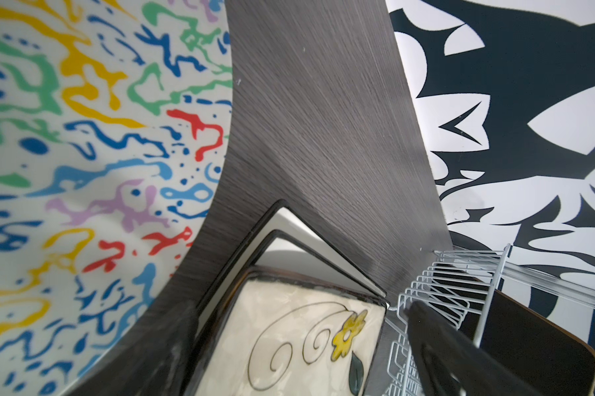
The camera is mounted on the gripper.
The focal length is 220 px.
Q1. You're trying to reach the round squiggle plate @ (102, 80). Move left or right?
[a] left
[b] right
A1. a

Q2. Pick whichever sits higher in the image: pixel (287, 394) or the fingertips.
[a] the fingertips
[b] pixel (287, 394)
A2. a

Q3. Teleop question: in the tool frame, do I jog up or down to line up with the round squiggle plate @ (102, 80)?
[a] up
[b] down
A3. a

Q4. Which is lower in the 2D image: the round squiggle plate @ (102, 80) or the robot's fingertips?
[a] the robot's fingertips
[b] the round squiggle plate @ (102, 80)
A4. a

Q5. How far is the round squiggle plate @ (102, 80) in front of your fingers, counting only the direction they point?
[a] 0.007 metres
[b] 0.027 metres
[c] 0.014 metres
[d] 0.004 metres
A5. b

